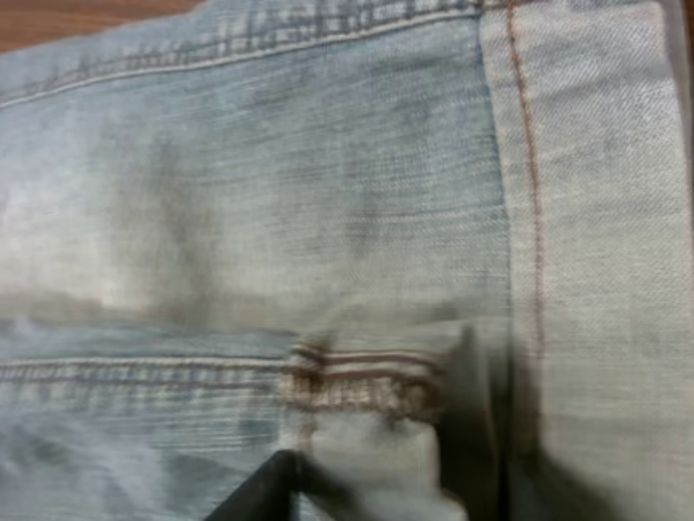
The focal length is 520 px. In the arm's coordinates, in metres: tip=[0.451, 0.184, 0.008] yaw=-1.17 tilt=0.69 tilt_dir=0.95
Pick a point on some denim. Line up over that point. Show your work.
Denim: at (276, 169)
Where the gripper would land: (410, 477)
Gap right in the picture ≈ -0.045 m
Gap up in the picture ≈ 0.070 m
Picture right, in the arm's axes = (cos(yaw), sin(yaw)) = (cos(-1.17), sin(-1.17)) = (0.390, -0.921)
Picture up, in the arm's axes = (-sin(yaw), cos(yaw)) = (0.921, 0.390)
Move = gap right × picture right + gap up × picture up = -0.045 × (0.390, -0.921) + 0.070 × (0.921, 0.390) = (0.047, 0.069) m
New position = tip + move = (0.451, 0.184) + (0.047, 0.069) = (0.498, 0.253) m
Length of the move = √(0.047² + 0.069²) = 0.083 m
Lined up to begin with (within 0.02 m)? 0.083 ≥ 0.02, so no
